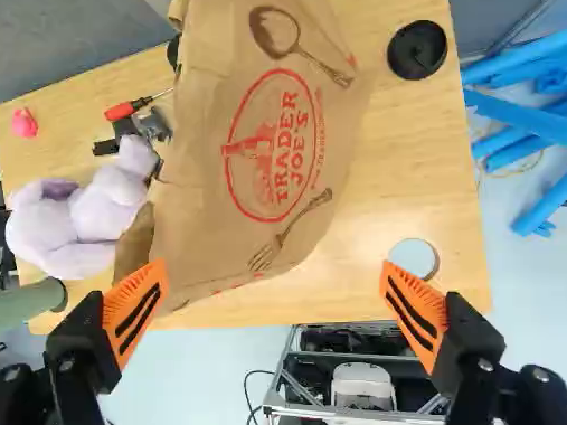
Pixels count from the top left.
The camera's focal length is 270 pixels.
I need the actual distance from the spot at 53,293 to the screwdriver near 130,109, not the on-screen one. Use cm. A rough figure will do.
46 cm

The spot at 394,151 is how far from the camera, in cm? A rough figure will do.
46 cm

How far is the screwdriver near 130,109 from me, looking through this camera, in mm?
536 mm

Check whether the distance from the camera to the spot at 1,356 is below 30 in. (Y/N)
N

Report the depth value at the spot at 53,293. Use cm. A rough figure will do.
59 cm

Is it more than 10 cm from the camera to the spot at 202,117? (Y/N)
Y

